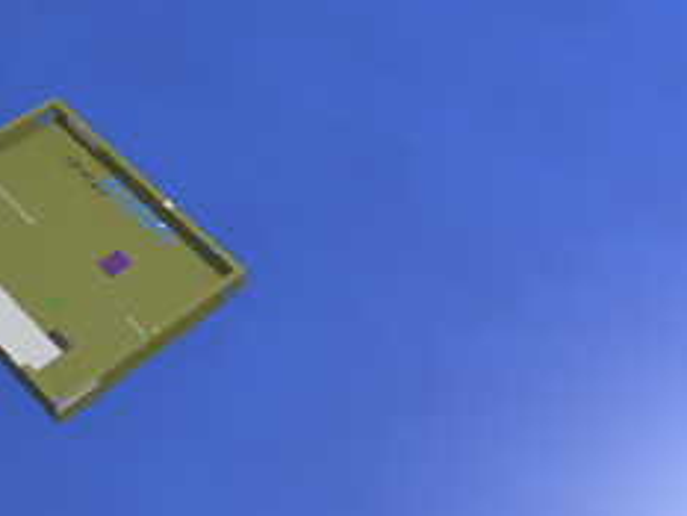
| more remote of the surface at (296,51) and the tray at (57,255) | The surface at (296,51) |
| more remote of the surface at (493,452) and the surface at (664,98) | The surface at (664,98) |
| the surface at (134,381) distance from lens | 32 cm |
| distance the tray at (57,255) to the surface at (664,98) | 29 cm |
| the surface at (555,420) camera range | 35 cm |
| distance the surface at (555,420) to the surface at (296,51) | 20 cm |
